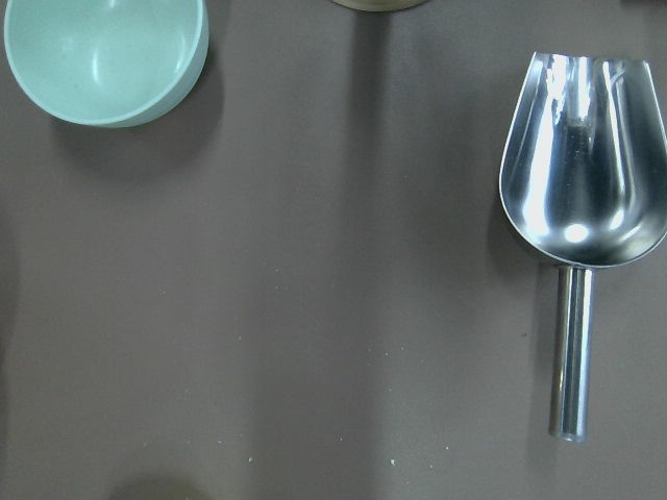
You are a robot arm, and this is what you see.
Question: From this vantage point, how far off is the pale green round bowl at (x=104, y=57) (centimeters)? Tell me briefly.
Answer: Around 35.4 centimeters.

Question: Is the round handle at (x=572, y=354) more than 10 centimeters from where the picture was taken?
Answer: Yes.

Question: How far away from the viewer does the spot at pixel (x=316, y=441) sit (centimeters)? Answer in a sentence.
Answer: I'd say 32.7 centimeters.

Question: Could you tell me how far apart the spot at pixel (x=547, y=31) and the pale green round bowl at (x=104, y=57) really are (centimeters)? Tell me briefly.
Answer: Roughly 31.5 centimeters.

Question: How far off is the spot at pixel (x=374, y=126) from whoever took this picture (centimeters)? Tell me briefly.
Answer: About 33.6 centimeters from the camera.

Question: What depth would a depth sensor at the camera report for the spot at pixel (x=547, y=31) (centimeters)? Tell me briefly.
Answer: Roughly 32.5 centimeters from the viewpoint.

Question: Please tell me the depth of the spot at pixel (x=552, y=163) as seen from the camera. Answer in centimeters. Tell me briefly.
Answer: 29.9 centimeters.

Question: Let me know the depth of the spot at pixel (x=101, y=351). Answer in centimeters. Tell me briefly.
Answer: Roughly 35.0 centimeters.

